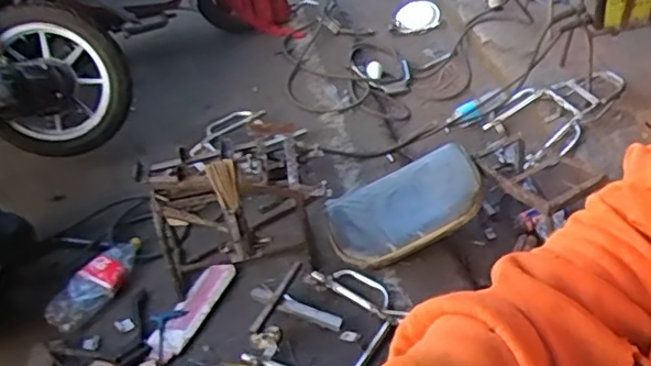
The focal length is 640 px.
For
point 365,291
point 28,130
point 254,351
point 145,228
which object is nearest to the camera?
point 254,351

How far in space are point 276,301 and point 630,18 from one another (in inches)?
62.94

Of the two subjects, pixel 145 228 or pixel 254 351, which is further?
pixel 145 228

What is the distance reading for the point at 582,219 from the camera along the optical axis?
12.99 inches

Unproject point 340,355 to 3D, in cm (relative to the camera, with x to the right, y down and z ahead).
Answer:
(3.8, 43.2, 158.8)

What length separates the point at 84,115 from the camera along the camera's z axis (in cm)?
236.7

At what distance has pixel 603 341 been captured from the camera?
0.892 feet

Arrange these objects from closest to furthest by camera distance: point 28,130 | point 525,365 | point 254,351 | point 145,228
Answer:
point 525,365, point 254,351, point 145,228, point 28,130

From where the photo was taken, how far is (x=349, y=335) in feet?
5.34

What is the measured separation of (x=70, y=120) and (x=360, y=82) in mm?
1160

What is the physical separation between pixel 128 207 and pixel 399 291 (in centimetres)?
97.1

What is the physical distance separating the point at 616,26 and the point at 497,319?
2.29 meters

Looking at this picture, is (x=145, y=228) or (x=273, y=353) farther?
(x=145, y=228)

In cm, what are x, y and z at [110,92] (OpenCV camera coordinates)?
(-75.6, -31.8, 239.4)

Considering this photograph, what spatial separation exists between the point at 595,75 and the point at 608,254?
226.0cm

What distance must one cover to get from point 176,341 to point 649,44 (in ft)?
6.80

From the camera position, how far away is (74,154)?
7.673 feet

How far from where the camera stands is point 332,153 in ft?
7.92

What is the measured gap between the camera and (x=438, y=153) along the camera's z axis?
1.93 metres

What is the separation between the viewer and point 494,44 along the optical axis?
2826 millimetres

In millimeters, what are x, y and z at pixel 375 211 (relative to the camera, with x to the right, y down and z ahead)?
(154, 87, 1937)

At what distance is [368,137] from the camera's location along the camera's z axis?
2485 millimetres

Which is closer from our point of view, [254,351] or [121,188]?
[254,351]
